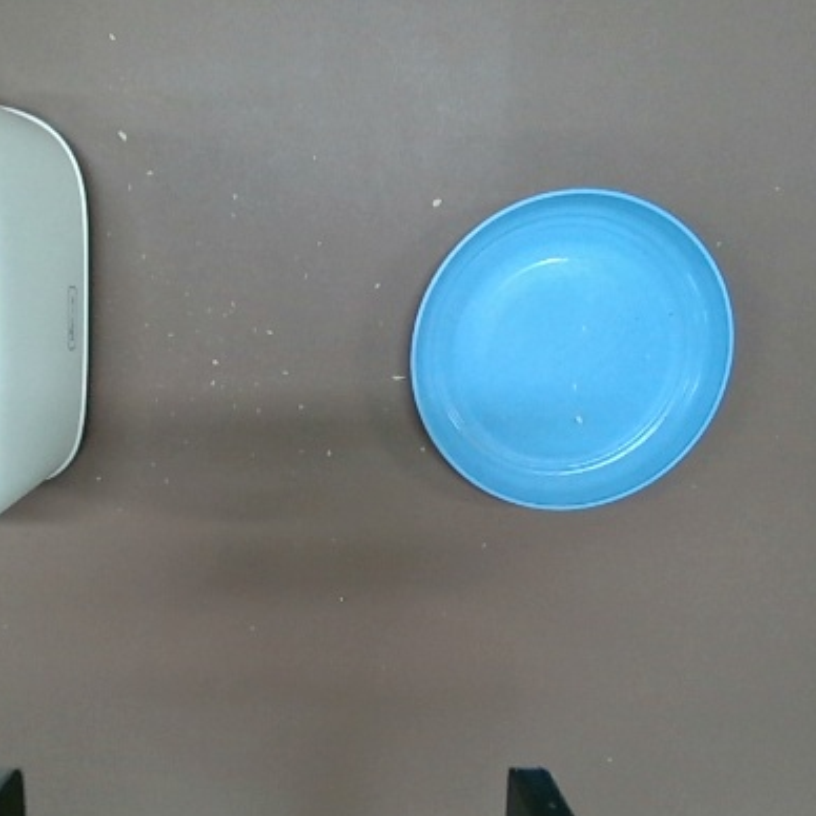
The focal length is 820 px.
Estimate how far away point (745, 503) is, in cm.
54.8
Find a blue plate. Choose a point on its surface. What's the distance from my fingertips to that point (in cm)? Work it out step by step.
Where the fingertips would meet: pixel (269, 786), depth ≈ 16.4 cm
Blue plate: pixel (573, 341), depth ≈ 51.6 cm
Ahead = object depth − fingertip depth = 51.6 − 16.4 = 35.2 cm
Right of the fingertips ≈ 17.1 cm
Down from the fingertips ≈ -14.9 cm
Distance = √(ahead² + right² + down²) = √(35.2² + 17.1² + (-14.9)²) = 41.9 cm
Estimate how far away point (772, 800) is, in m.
0.614
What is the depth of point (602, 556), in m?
0.561
